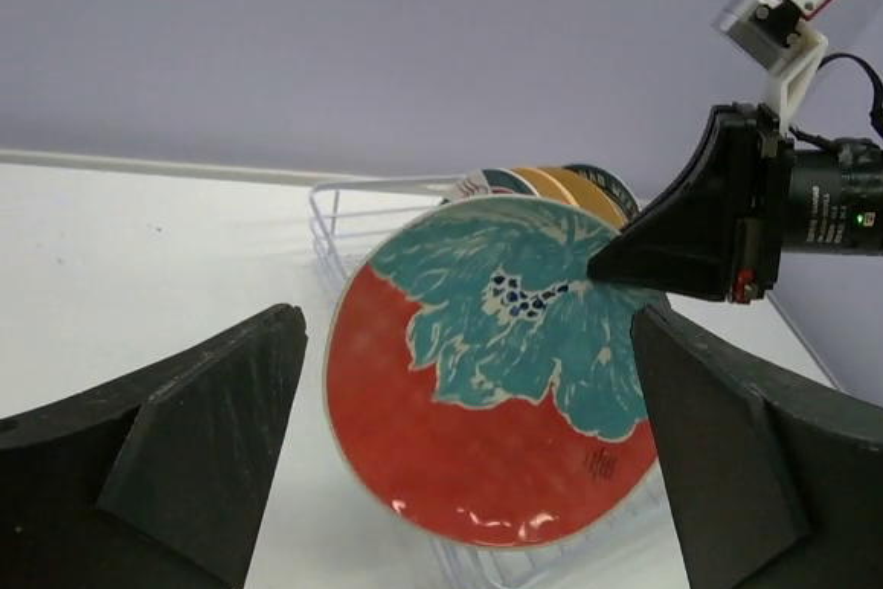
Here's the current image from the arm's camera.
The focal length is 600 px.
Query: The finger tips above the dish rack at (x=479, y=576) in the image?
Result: yes
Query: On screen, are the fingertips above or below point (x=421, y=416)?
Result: above
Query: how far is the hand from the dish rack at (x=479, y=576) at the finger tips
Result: 41.2cm
